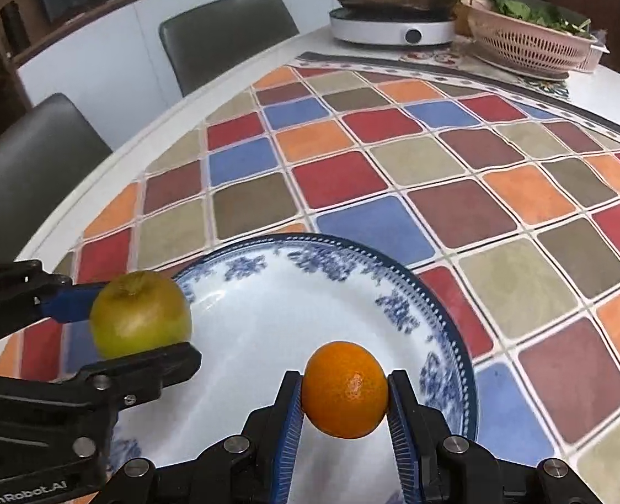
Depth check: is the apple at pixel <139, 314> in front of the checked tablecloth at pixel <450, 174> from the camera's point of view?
Yes
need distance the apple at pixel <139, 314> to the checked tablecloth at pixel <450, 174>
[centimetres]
Approximately 25.9 cm.
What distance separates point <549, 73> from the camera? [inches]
Point <549, 73> sits about 15.5 in away.
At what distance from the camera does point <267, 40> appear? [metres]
Looks like 0.740 m.
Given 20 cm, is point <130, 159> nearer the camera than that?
No
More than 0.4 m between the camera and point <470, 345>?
No
